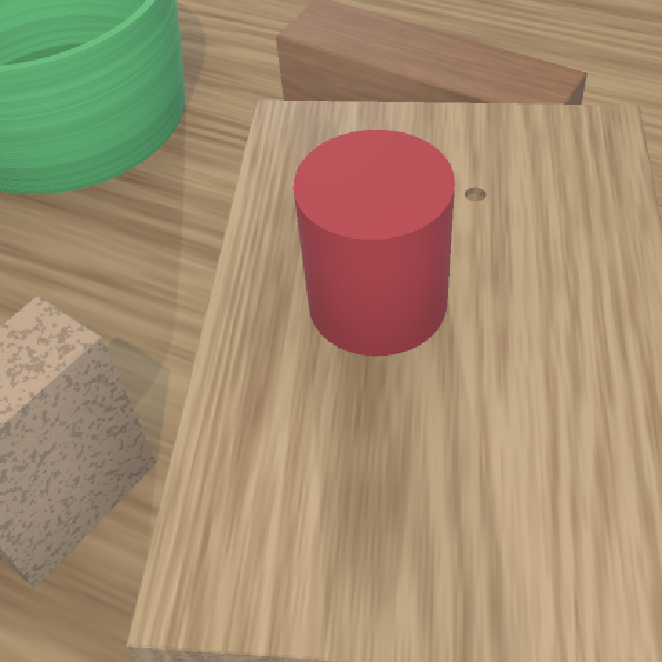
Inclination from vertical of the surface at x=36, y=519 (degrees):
0°
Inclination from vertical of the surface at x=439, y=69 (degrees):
90°
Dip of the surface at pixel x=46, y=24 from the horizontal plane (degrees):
82°
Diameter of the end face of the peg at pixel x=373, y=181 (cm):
4 cm
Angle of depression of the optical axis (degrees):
52°
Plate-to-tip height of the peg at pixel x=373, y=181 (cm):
5 cm
